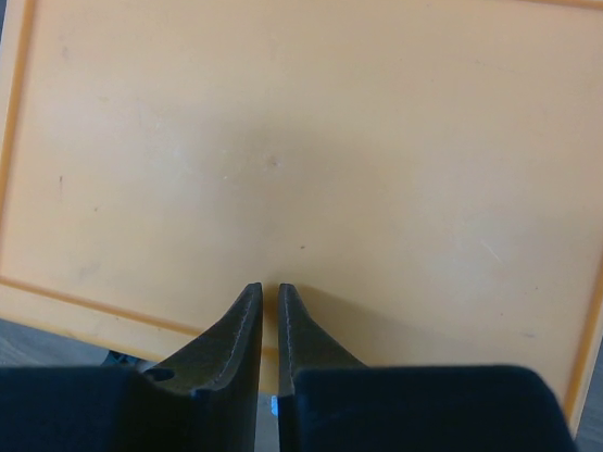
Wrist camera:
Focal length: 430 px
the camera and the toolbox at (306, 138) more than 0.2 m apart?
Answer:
No.
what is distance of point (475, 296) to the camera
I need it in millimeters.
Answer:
142 mm.
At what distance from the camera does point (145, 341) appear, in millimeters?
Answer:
156 mm.
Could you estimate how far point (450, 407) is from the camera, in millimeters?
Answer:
32 mm.
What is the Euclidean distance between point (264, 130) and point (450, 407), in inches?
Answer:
5.1 in.
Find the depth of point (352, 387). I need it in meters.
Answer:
0.033 m.
